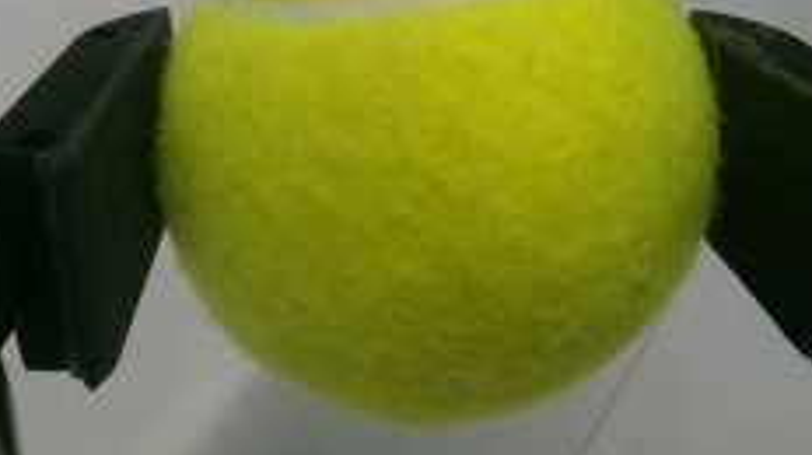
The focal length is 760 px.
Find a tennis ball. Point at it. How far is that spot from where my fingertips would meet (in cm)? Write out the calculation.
Where the fingertips would meet: pixel (411, 96), depth ≈ 10.8 cm
Tennis ball: pixel (435, 141), depth ≈ 7.5 cm
Ahead = object depth − fingertip depth = 7.5 − 10.8 = -3.3 cm
Right of the fingertips ≈ 0.1 cm
Down from the fingertips ≈ 0.6 cm
Distance = √(ahead² + right² + down²) = √((-3.3)² + 0.1² + 0.6²) = 3.4 cm
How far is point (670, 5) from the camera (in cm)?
9.0
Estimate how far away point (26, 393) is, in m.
0.16
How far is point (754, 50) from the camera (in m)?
0.10
